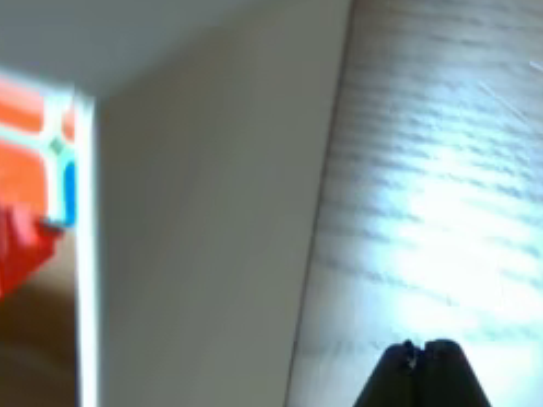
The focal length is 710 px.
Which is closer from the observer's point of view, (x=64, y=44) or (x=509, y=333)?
(x=64, y=44)

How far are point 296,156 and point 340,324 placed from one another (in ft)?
0.24

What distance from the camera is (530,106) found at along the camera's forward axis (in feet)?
0.54

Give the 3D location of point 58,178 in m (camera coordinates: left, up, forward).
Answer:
(0.041, 0.006, 0.153)

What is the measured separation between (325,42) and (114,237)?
8.2 centimetres

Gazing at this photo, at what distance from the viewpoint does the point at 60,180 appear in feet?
0.50

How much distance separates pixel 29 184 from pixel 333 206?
81mm

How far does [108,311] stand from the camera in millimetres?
103

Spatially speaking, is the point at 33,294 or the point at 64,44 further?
the point at 33,294

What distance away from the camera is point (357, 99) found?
0.18 metres

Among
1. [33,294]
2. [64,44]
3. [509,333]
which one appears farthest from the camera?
[33,294]

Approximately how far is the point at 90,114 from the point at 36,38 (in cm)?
1.9

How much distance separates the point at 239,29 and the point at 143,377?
0.188 ft

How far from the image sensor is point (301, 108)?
16.1cm

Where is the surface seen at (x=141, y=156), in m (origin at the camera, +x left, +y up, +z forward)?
(0.016, 0.006, 0.098)

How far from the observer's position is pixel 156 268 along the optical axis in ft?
0.37

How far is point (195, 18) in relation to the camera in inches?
4.31

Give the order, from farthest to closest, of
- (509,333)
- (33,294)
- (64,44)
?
(33,294)
(509,333)
(64,44)

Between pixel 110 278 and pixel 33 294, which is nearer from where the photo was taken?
pixel 110 278

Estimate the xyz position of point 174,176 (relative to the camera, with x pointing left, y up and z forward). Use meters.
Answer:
(0.014, 0.004, 0.109)

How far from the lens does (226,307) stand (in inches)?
6.05

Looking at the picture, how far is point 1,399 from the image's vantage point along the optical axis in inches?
11.04

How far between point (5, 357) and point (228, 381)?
0.15 meters
